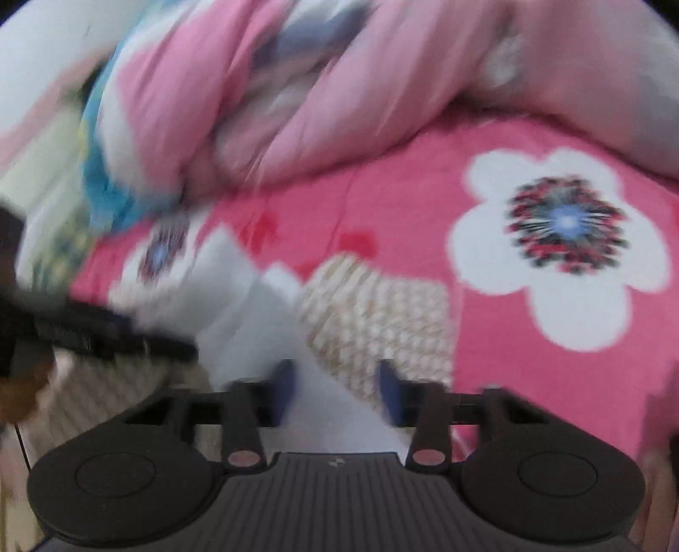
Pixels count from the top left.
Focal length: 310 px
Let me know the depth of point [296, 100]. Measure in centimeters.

35.1

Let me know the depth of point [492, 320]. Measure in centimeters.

21.9

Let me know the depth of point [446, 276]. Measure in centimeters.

25.3

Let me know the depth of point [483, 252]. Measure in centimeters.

25.1

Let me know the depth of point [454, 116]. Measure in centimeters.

35.0

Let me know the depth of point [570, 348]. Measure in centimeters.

18.3

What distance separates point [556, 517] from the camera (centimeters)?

3.4

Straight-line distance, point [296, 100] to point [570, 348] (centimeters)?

40.0

